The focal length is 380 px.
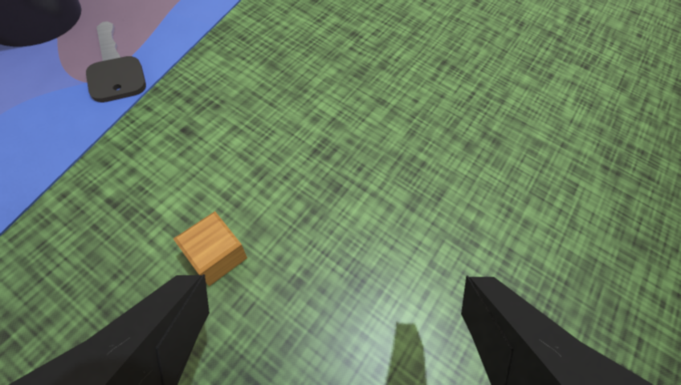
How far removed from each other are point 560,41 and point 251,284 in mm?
235

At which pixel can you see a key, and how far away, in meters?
(113,70), 0.191 meters

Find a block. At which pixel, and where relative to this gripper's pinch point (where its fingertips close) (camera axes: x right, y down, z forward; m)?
[211,248], offset (-0.045, -0.009, 0.029)

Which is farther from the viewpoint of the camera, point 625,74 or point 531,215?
point 625,74

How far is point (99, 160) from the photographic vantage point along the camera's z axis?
0.17 metres

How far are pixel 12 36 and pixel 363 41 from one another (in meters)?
0.18

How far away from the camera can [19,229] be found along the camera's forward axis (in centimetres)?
15.2

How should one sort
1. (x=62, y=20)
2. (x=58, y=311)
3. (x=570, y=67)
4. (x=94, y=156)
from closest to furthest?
(x=58, y=311) → (x=94, y=156) → (x=62, y=20) → (x=570, y=67)

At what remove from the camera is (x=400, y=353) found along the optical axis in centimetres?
14.0

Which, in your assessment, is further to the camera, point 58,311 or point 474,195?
point 474,195

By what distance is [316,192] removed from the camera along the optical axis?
0.560 feet

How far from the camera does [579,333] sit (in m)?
0.15

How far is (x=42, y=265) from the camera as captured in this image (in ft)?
0.48

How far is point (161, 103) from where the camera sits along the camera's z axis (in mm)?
188

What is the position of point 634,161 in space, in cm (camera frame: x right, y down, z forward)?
(15.2, -1.6, 19.4)

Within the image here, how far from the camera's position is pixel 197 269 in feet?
0.43

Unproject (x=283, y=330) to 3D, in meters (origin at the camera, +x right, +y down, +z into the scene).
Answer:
(-0.021, 0.052, 0.141)

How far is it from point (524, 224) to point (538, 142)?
0.05m

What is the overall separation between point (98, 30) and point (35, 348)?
162 mm
